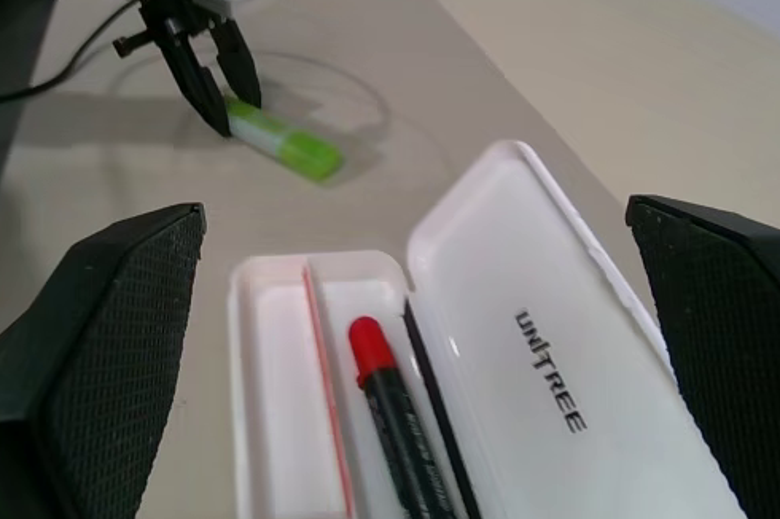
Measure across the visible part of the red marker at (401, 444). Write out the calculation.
Physical size ≈ 1.8 cm
Edges: (383, 451), (425, 436)
Apparent size = sqrt((425 - 383)^2 + (451 - 436)^2) = 45 px
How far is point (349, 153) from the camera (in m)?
0.43
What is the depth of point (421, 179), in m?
0.41
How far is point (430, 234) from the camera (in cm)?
31.8
